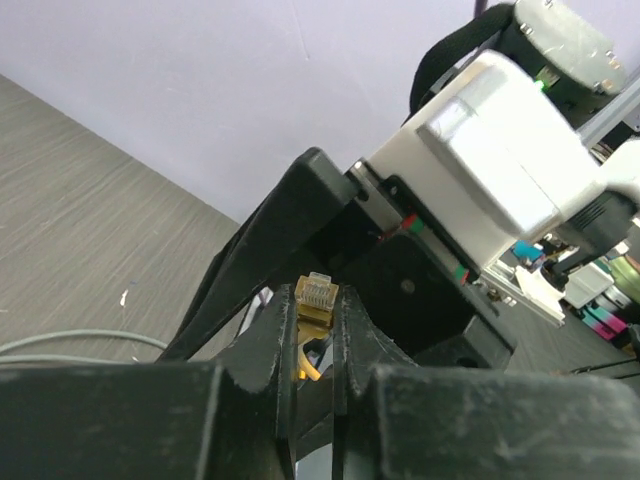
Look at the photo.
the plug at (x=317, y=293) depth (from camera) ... 13.0 cm.
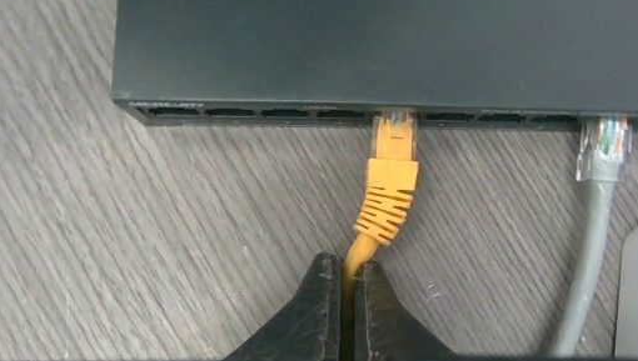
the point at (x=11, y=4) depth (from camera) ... 16.4 cm.
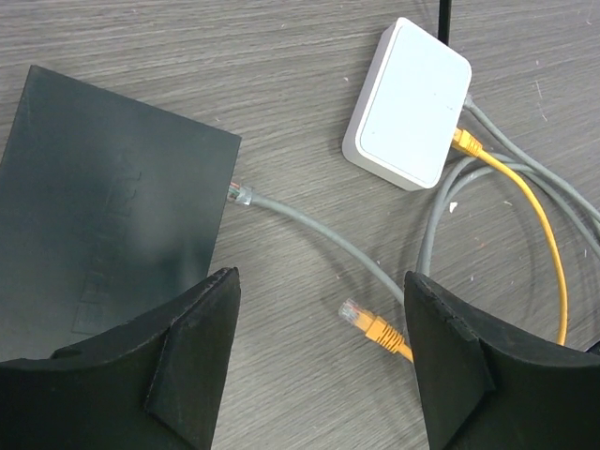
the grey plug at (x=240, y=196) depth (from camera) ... 23.2 cm.
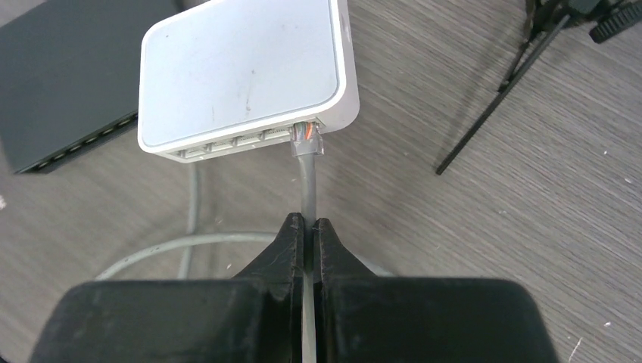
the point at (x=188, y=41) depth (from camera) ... 14.5 cm.
